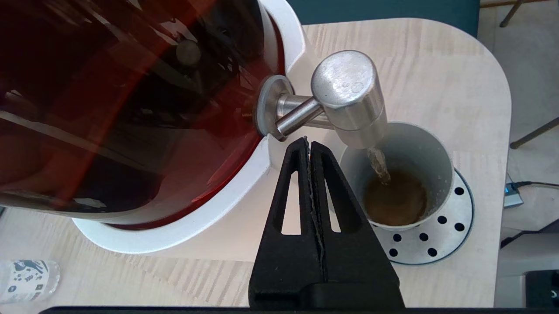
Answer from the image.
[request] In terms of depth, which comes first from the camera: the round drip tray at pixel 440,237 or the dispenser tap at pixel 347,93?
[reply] That would be the dispenser tap.
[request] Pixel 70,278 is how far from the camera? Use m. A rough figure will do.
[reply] Approximately 0.51 meters.
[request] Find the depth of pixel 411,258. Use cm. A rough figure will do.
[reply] It's 27 centimeters away.
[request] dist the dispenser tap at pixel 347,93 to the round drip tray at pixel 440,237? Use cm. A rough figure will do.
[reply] Close to 23 centimeters.
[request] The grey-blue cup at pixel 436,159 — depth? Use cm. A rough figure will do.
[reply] That's 21 centimeters.
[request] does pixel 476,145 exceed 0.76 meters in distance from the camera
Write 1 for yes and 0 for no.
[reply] 0
